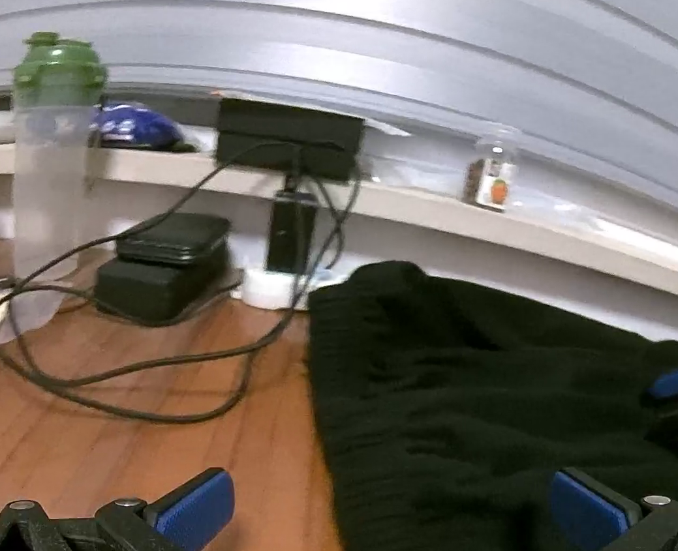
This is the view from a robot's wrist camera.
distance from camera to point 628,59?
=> Approx. 490 mm
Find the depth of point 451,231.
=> Approx. 451 mm
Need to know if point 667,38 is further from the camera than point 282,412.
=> Yes
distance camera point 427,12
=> Approx. 487 mm
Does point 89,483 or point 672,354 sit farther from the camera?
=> Point 672,354
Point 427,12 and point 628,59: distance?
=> Approx. 255 mm
